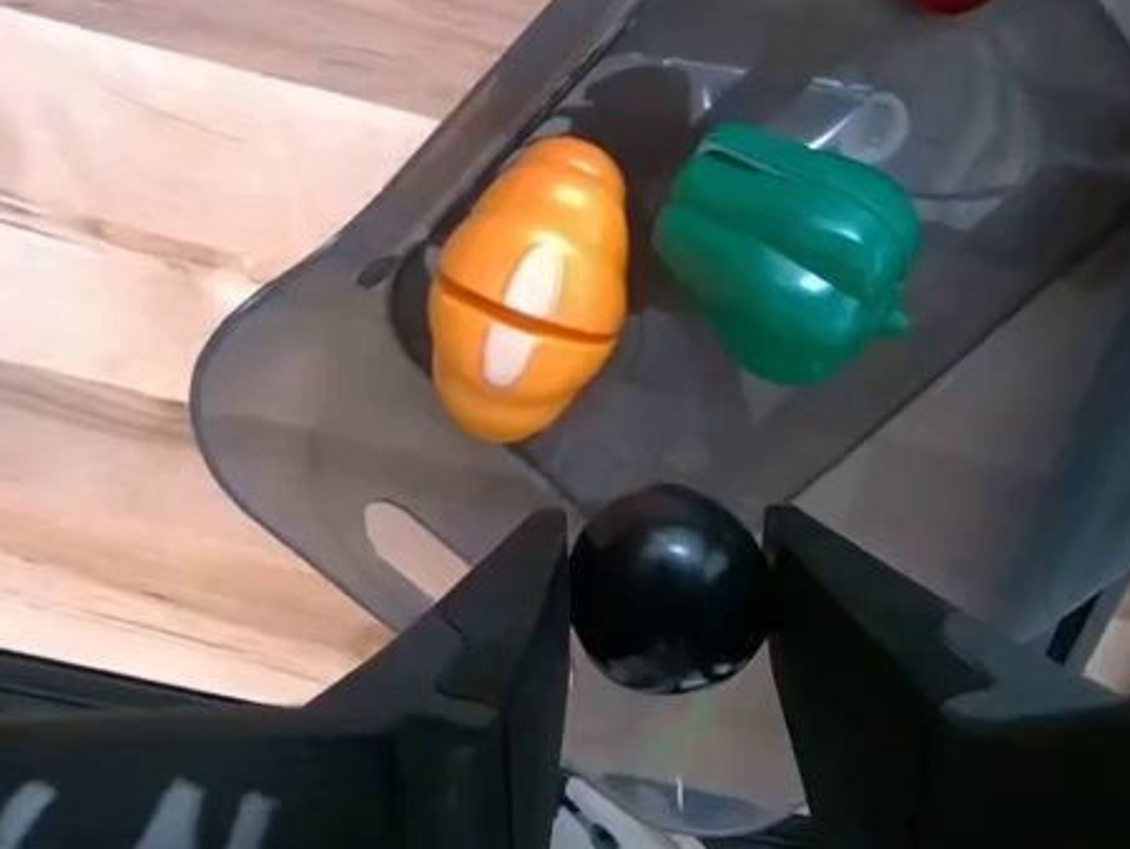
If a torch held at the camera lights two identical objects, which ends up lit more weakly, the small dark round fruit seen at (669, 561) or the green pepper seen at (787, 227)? the green pepper
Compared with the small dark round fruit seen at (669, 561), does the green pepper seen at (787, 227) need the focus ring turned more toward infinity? yes
